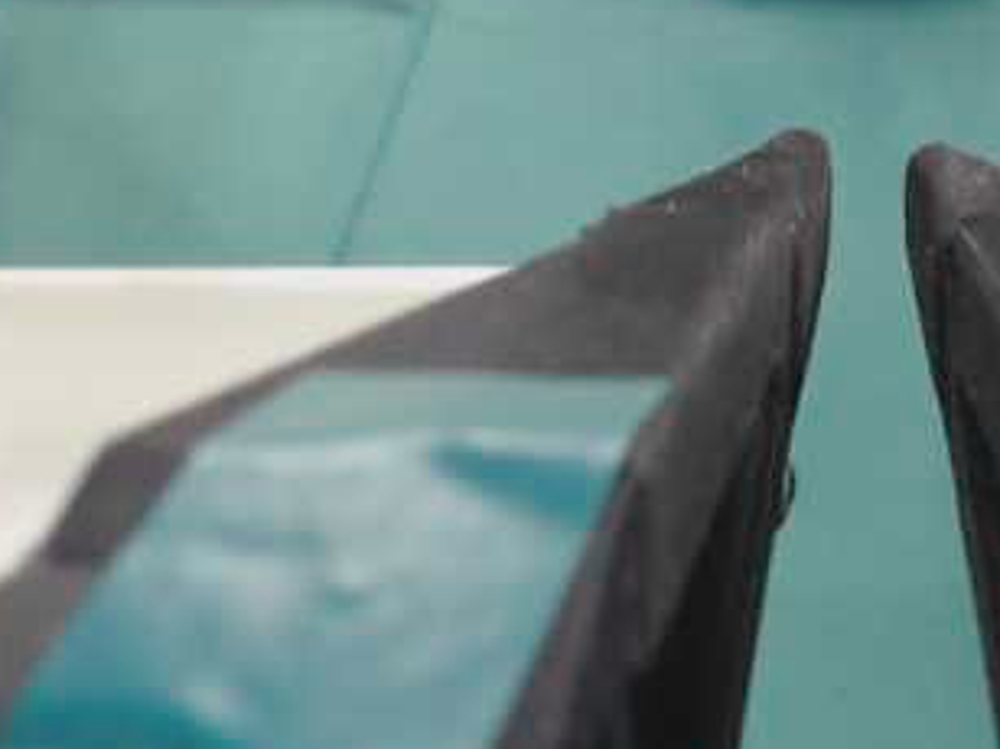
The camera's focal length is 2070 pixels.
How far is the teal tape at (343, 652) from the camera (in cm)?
7.9
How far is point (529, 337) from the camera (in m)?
0.11
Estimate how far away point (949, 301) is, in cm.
14.0
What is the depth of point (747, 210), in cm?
13.7
